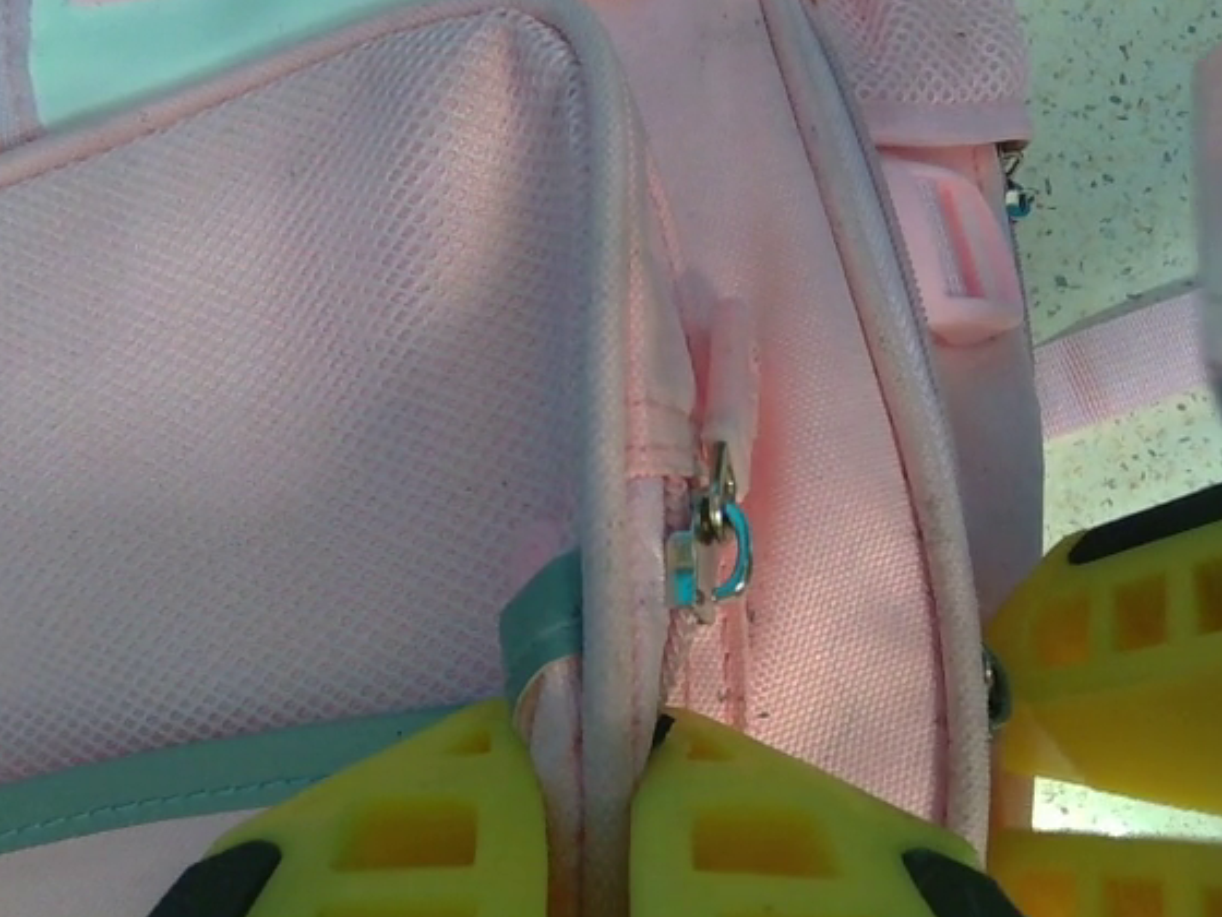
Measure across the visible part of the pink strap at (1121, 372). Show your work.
Actual size ≈ 2.6 cm
Opposite edges: (1103, 320), (1134, 409)
Apparent size = √((1134 - 1103)² + (409 - 320)²) = 94 px
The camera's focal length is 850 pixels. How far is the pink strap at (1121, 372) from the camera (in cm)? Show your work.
Depth = focal length × actual size / apparent size = 850 × 2.6 / 94 = 23.5 cm
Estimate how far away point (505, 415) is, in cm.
10.8
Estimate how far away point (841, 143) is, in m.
0.128
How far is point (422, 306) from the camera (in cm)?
11.2
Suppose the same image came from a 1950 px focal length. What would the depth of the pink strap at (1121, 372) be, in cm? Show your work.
Depth = focal length × actual size / apparent size = 1950 × 2.6 / 94 = 53.9 cm
